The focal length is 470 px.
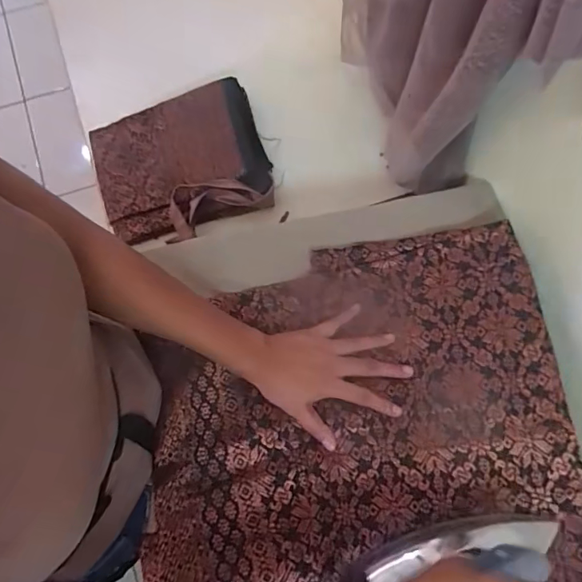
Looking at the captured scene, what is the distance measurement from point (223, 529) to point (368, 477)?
157 mm

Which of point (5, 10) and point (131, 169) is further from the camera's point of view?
point (5, 10)

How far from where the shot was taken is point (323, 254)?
1.851 ft

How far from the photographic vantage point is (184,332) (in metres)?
0.456

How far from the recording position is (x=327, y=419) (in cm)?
50.9

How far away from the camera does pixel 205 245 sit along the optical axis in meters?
0.572

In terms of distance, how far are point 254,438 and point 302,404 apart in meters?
0.063

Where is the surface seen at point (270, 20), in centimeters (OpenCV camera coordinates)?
(-4.5, -59.1, 103.1)

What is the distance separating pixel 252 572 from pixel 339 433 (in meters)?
0.161

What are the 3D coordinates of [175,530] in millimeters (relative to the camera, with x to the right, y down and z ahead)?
(-116, 241, 476)

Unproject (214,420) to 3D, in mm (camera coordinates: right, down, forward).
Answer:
(-83, 142, 516)

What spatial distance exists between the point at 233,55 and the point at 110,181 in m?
0.530

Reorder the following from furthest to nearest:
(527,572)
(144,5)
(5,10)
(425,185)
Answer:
(5,10)
(144,5)
(425,185)
(527,572)

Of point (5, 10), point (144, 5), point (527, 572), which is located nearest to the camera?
point (527, 572)

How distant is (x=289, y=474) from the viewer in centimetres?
49.7

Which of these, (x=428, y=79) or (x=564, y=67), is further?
(x=428, y=79)

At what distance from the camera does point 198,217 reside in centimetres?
73.5

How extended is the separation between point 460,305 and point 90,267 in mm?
393

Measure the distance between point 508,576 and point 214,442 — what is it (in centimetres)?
29.6

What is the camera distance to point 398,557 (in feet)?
1.564

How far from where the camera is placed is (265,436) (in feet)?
1.664

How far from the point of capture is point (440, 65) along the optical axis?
0.536 metres
